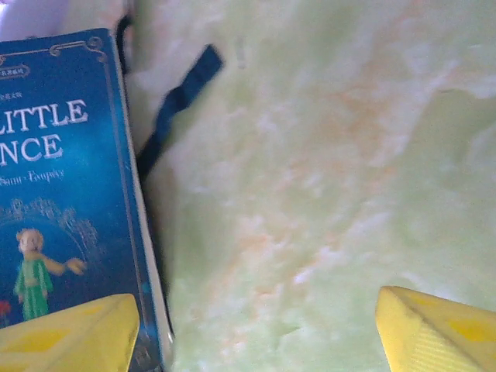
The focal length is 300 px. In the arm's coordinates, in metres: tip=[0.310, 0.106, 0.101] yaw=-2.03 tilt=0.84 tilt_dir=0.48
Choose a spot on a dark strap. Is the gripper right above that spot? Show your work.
Dark strap: at (174, 101)
Going straight down, the gripper lands at: (368, 256)
Gap right in the picture ~ -0.150 m
Gap up in the picture ~ 0.112 m
Picture right, in the arm's axes = (cos(yaw), sin(yaw)) = (cos(-2.03), sin(-2.03)) = (-0.443, -0.896)
Picture up, in the arm's axes = (-sin(yaw), cos(yaw)) = (0.896, -0.443)
Move = gap right * picture right + gap up * picture up = -0.150 * (-0.443, -0.896) + 0.112 * (0.896, -0.443) = (0.167, 0.085) m
Target = tip + move = (0.310, 0.106) + (0.167, 0.085) = (0.477, 0.191) m
Length of the move = sqrt(0.167**2 + 0.085**2) = 0.187 m
Lined up (within 0.02 m)? 0.187 >= 0.02, so no
